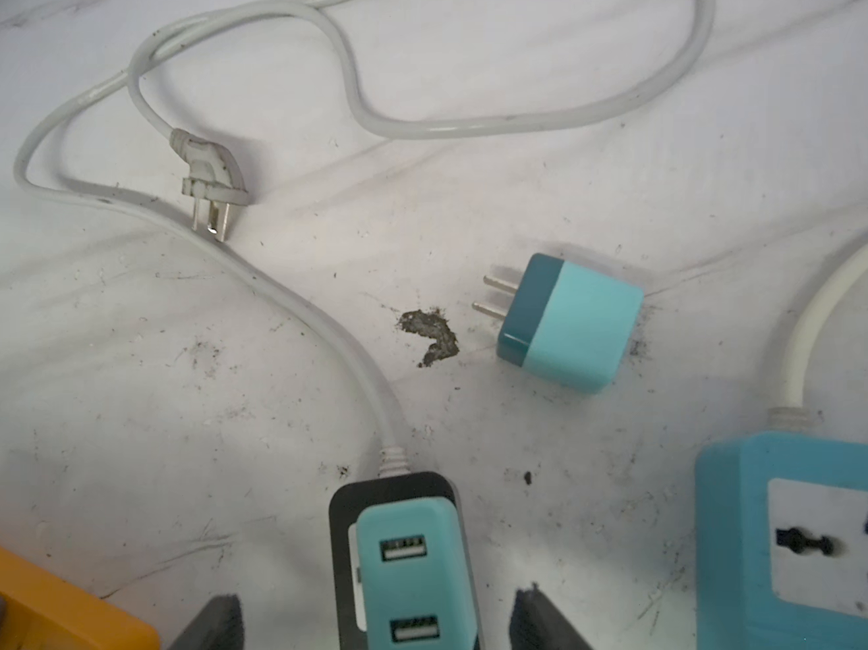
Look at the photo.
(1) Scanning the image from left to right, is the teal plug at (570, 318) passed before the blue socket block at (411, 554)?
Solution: no
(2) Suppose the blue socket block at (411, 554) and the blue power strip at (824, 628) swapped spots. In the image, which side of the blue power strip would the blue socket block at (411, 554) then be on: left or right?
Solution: right
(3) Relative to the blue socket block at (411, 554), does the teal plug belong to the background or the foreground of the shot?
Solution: the background
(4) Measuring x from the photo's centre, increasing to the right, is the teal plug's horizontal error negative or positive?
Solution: positive
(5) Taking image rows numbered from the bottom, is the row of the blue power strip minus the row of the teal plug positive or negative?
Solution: negative
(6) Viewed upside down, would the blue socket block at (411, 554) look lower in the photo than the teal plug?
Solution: no
